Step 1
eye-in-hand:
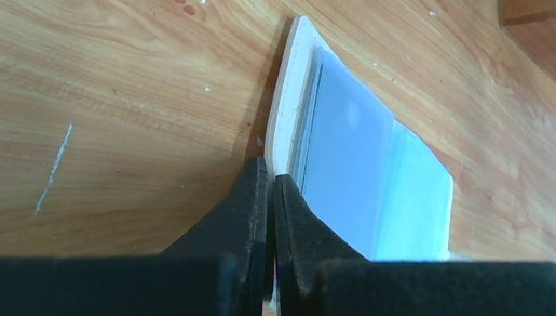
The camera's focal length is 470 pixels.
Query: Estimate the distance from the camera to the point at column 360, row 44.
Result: ~215 mm
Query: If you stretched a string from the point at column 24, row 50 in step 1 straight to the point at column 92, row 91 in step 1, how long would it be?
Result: ~19 mm
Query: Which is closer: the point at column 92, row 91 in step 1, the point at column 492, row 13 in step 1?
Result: the point at column 92, row 91 in step 1
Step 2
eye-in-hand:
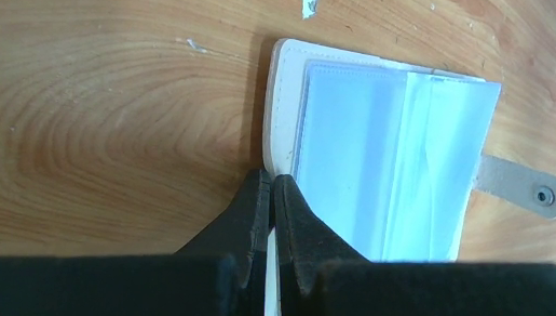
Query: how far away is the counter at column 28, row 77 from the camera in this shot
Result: ~103 mm
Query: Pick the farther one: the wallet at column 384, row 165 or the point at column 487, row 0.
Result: the point at column 487, row 0
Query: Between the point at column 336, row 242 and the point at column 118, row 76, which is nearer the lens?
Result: the point at column 336, row 242
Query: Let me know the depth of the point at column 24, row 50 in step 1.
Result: ~107 mm
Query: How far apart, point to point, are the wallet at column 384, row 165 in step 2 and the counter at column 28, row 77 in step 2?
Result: ~139 mm
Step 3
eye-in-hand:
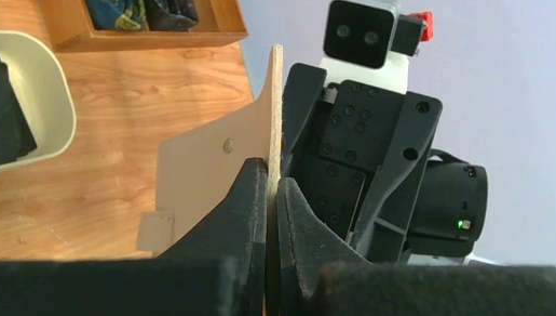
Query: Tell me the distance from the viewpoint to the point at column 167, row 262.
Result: ~35 mm
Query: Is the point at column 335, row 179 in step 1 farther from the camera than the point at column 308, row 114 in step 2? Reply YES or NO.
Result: YES
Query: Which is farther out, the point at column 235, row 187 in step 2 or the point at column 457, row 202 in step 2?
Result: the point at column 457, row 202 in step 2
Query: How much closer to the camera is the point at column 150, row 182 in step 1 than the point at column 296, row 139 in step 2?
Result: 23 mm
